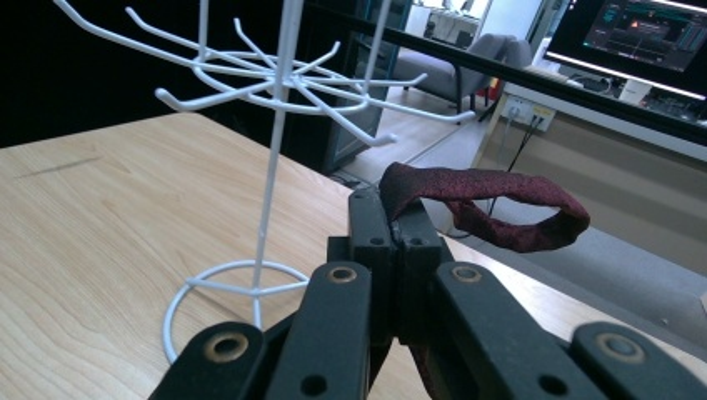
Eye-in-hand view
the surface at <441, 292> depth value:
0.07 m
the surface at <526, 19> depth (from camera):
4.08 m
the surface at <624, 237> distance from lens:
1.39 m
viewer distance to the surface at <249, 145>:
0.57 m
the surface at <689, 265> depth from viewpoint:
1.33 m
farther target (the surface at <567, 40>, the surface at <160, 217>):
the surface at <567, 40>
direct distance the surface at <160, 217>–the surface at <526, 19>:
4.76 m
